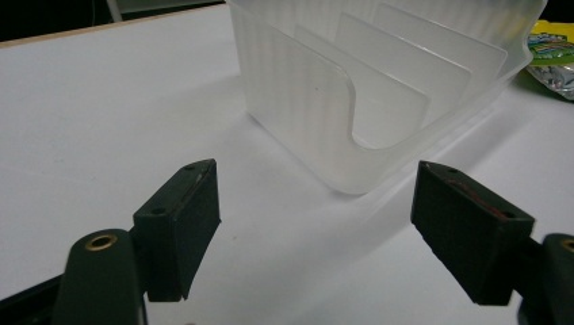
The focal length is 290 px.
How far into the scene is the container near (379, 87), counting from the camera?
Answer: Roughly 7.9 inches from the viewpoint.
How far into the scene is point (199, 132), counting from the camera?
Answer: Roughly 9.2 inches from the viewpoint.
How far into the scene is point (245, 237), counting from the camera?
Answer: Roughly 6.8 inches from the viewpoint.
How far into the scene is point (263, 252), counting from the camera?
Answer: Roughly 6.6 inches from the viewpoint.
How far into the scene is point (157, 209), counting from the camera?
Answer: Roughly 2.7 inches from the viewpoint.
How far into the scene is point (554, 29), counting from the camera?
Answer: Roughly 13.5 inches from the viewpoint.
